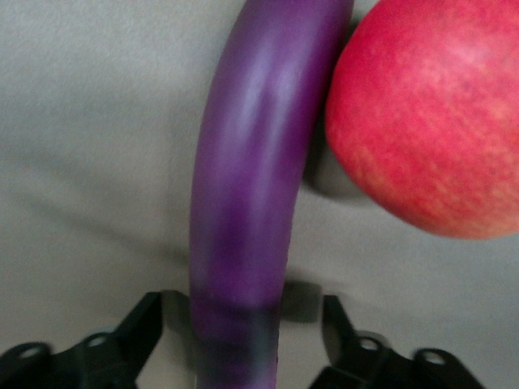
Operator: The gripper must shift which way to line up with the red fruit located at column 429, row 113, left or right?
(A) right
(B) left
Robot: A
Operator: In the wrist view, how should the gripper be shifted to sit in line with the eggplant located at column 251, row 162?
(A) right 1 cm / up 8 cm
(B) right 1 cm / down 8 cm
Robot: A
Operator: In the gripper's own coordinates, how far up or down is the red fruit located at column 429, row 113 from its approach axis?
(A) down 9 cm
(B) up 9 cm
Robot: B
